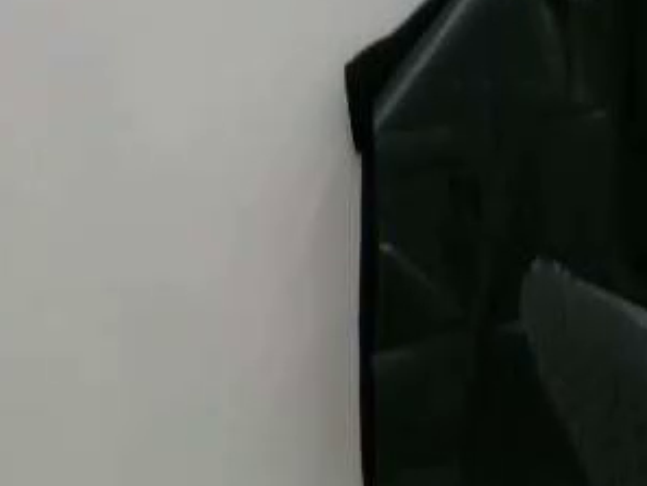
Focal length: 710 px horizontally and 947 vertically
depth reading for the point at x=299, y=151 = 0.543 m
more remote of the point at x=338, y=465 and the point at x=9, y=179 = the point at x=338, y=465
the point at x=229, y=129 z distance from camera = 0.530 m
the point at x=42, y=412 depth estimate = 0.538 m
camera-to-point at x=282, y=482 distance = 0.590 m
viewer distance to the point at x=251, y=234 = 0.547 m
